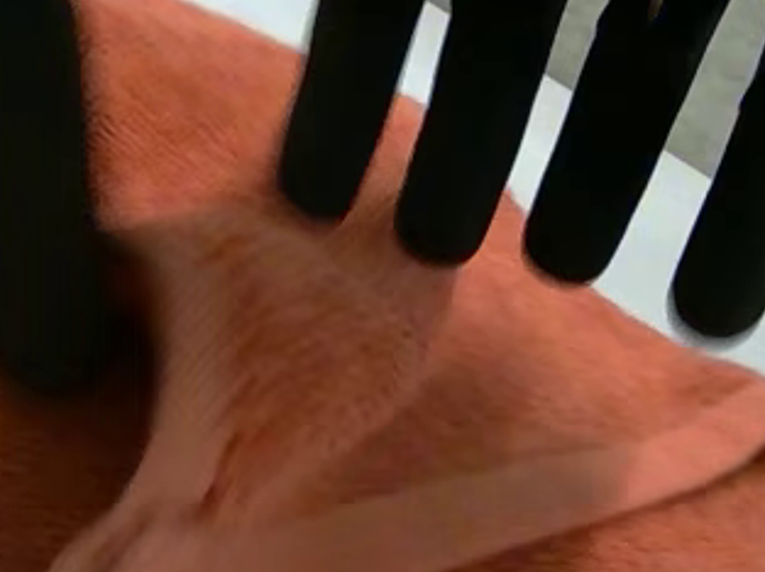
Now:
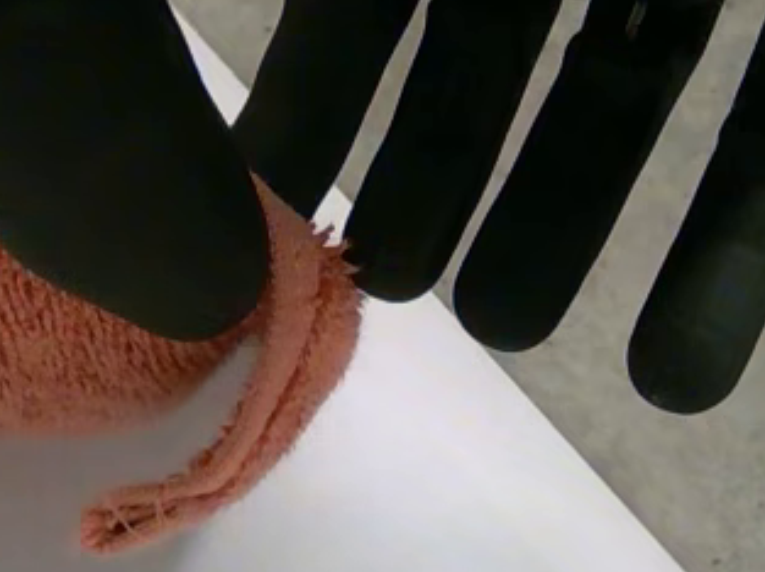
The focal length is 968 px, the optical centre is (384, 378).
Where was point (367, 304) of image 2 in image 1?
hidden
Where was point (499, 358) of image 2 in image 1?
hidden
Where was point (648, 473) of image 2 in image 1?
out of view
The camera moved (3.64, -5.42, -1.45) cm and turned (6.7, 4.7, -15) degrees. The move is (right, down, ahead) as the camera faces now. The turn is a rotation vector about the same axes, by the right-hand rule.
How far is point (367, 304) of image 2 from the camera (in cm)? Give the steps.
Match in image 1: hidden, so can't triangulate
Depth ≈ 50.8 cm
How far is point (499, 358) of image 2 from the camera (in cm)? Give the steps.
Match in image 1: hidden, so can't triangulate
Depth ≈ 60.9 cm
